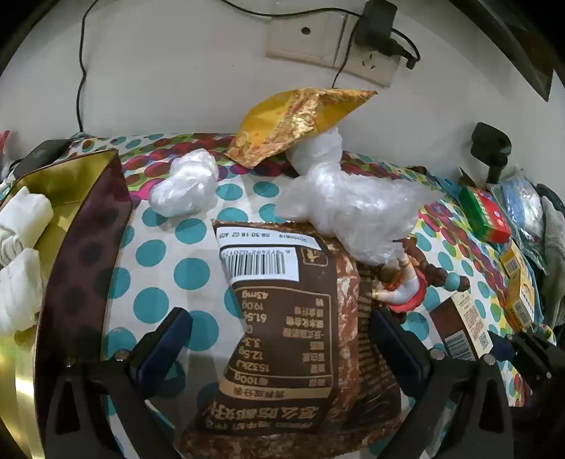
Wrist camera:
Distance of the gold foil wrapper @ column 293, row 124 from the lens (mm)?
about 145 mm
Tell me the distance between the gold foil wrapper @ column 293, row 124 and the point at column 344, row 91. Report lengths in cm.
about 6.0 cm
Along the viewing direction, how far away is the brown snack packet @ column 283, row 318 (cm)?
about 6.8 cm
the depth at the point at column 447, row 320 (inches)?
about 4.7 in
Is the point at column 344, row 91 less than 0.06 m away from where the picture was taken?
no
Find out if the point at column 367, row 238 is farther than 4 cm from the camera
yes
